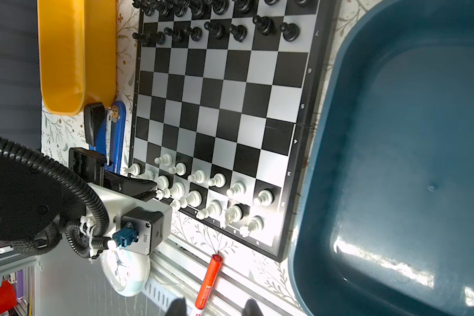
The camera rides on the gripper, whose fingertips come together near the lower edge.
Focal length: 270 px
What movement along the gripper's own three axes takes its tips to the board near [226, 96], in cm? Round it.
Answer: 2 cm to the right, then 1 cm up, then 25 cm forward
